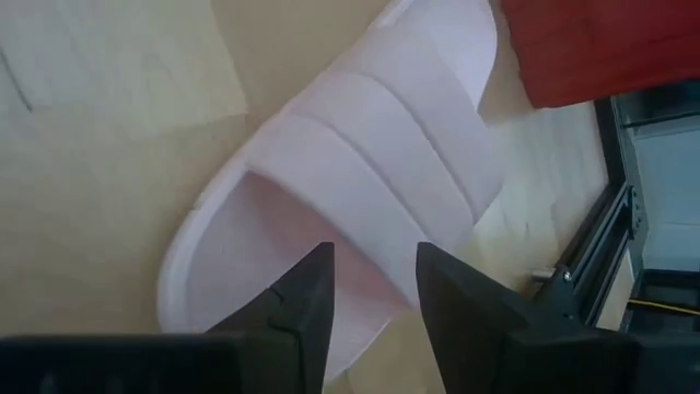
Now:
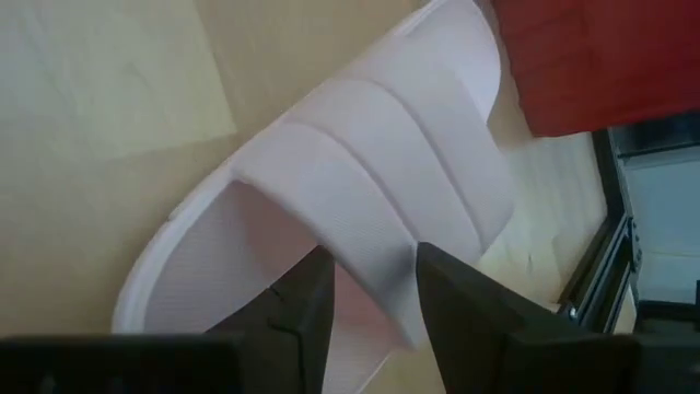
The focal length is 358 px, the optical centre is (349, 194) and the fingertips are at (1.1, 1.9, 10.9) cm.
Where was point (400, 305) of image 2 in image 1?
[399, 272]
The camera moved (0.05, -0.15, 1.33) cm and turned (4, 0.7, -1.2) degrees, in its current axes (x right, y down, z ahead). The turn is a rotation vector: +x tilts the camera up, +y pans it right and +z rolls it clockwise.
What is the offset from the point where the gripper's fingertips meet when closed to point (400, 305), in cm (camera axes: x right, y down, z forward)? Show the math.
Same point in image 1: (399, 272)
Lens distortion: small
With the camera's turn undone = (399, 272) rotated by (-4, -0.7, 1.2) degrees = (393, 299)
Disparity in x = 393 − 400 = -7 px, too small to triangulate
Depth ≈ 11.0 cm
Right of the camera = (x − centre x) × depth / focal length = (400 − 349) × 11.0 / 358 = 1.6 cm
Down from the camera = (y − centre y) × depth / focal length = (305 − 194) × 11.0 / 358 = 3.4 cm
From the fingertips = (right, down, depth) − fingertips = (1.6, 3.4, 11.0) − (1.1, 1.9, 10.9) = (0.5, 1.5, 0.1) cm
Between the fingers? maybe
